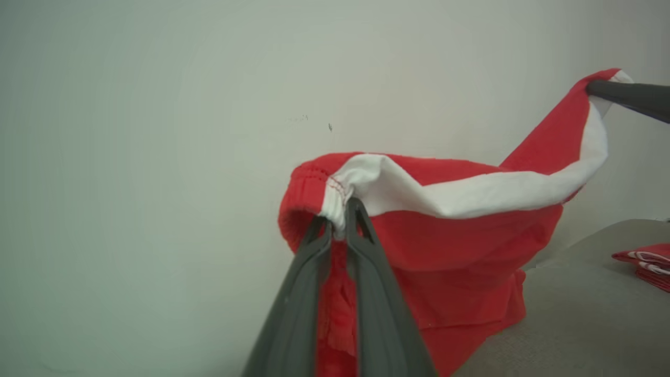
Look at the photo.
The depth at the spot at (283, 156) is 0.265 m.
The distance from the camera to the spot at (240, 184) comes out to 0.257 m.
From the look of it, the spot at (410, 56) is 0.286 m from the camera.
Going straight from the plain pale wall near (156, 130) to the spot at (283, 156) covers 0.113 m.
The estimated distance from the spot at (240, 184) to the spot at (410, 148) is 0.208 m.
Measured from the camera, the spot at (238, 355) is 0.316 m away.
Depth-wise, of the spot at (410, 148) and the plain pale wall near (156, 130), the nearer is the plain pale wall near (156, 130).
